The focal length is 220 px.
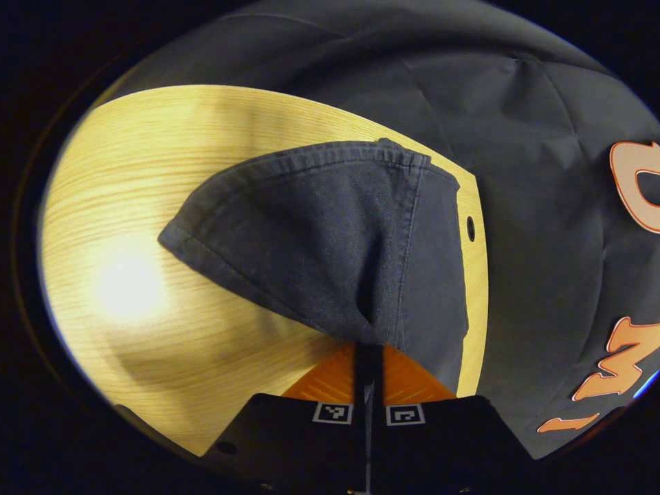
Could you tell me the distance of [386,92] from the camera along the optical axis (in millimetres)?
532

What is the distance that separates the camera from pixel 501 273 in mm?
490

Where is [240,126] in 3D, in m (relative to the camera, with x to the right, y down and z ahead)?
(-0.069, -0.096, 0.126)

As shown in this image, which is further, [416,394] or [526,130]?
[526,130]

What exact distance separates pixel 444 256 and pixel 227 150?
30.1cm

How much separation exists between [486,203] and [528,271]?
263 mm

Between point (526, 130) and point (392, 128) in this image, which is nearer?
point (526, 130)

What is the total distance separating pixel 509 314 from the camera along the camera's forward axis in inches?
18.26

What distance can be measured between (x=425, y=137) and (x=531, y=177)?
36.9 centimetres

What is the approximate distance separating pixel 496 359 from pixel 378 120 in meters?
1.010

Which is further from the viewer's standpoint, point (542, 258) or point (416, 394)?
point (542, 258)

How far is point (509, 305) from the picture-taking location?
46.4cm

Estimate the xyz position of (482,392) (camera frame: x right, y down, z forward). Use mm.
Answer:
(544, 636, 505)

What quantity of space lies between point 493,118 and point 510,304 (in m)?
0.648

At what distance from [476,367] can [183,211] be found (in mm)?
801

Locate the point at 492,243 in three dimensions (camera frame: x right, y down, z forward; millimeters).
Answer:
(468, -18, 513)

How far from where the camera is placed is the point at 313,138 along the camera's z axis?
0.165 m

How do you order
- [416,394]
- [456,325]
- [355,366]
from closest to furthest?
[416,394] < [355,366] < [456,325]

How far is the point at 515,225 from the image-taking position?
17.56 inches

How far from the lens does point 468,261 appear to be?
0.401 m

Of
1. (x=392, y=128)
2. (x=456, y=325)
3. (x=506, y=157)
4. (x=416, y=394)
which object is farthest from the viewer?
(x=392, y=128)

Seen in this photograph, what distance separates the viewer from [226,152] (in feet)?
0.399

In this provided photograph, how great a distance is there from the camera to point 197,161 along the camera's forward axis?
4.32 inches
